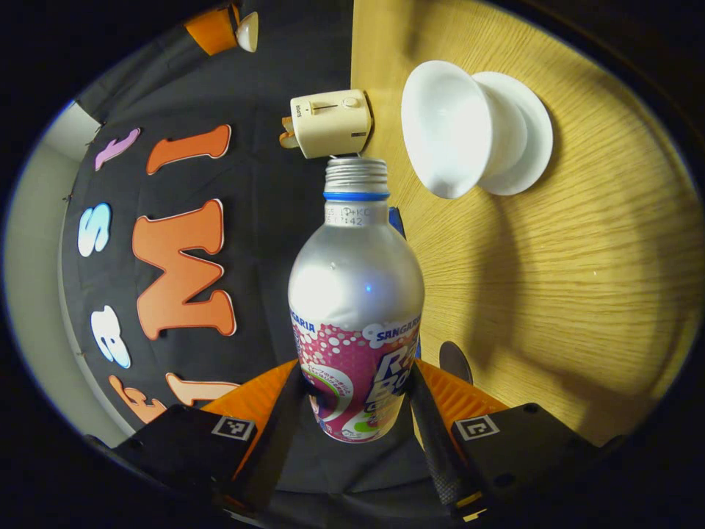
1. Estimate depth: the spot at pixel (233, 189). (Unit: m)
~0.499 metres.
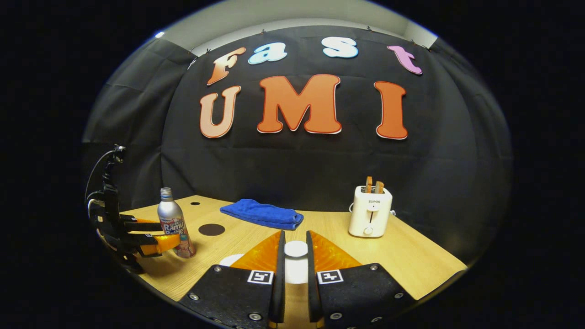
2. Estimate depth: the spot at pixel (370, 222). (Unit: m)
~0.348 metres.
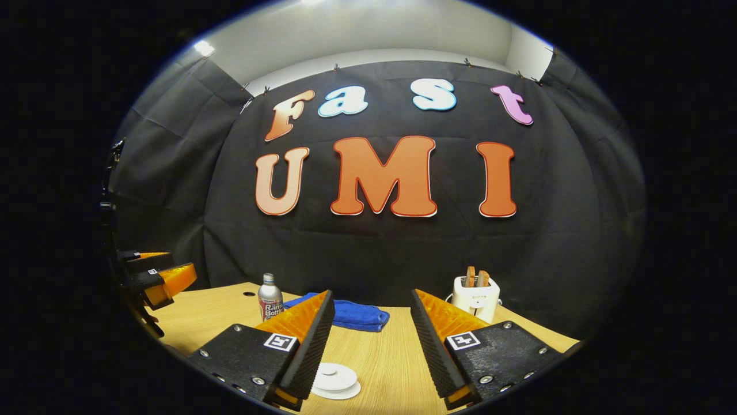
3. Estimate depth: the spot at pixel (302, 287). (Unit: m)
~0.630 metres.
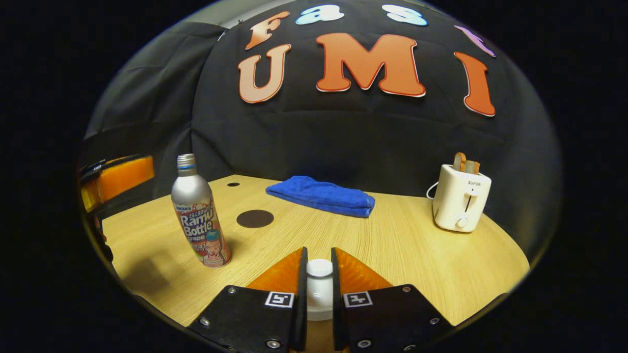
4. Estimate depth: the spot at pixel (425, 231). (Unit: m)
~0.296 metres.
